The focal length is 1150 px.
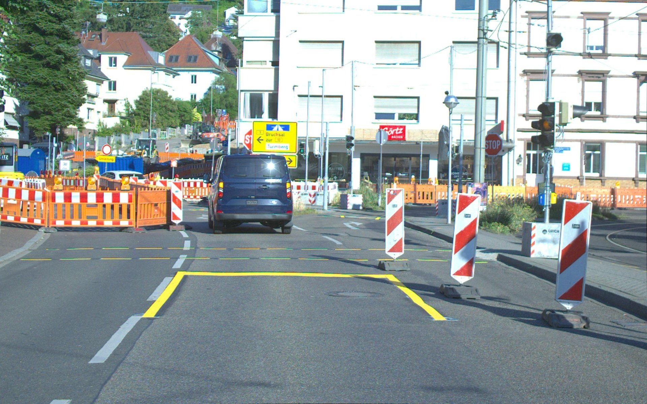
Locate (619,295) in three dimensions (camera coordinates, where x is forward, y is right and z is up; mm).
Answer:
(14215, 3677, -1190)

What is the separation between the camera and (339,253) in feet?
72.0

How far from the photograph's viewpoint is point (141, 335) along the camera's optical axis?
10.7m

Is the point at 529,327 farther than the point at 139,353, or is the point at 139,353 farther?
the point at 529,327

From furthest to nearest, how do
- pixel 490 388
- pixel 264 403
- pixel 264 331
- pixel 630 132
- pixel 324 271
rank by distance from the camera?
pixel 630 132 → pixel 324 271 → pixel 264 331 → pixel 490 388 → pixel 264 403

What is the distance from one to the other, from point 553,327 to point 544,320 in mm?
546

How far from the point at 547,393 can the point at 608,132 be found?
182ft

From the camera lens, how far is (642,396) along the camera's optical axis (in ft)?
26.7

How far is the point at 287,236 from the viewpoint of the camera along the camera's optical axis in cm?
2695

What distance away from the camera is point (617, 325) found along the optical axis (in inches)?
487

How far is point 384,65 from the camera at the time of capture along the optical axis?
63.0 m

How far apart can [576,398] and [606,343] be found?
278 cm

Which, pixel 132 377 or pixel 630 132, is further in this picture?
pixel 630 132

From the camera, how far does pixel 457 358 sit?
9620 mm

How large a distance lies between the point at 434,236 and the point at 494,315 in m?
16.2

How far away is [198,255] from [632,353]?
39.3 feet

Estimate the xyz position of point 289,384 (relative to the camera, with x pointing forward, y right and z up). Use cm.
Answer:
(846, -23, -136)

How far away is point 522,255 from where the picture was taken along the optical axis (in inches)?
828

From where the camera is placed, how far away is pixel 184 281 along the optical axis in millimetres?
15939

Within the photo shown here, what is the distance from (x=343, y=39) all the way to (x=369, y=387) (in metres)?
55.9

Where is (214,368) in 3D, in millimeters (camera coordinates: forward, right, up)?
(9023, -839, -1325)

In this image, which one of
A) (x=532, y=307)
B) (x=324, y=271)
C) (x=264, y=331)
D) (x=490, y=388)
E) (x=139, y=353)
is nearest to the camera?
(x=490, y=388)
